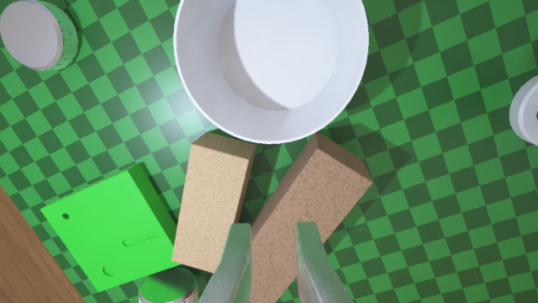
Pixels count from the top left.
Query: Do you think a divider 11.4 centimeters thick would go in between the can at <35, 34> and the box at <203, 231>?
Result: yes
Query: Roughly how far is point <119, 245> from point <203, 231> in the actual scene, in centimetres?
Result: 15.8 centimeters
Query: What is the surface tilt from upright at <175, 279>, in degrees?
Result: 0°
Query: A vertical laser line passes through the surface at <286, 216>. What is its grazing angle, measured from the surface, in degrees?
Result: 90°
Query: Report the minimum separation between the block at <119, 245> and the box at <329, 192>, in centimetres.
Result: 7.3 centimeters
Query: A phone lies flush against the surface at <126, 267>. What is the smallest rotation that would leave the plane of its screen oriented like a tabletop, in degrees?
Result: 0°
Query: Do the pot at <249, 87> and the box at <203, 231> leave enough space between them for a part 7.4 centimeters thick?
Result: no
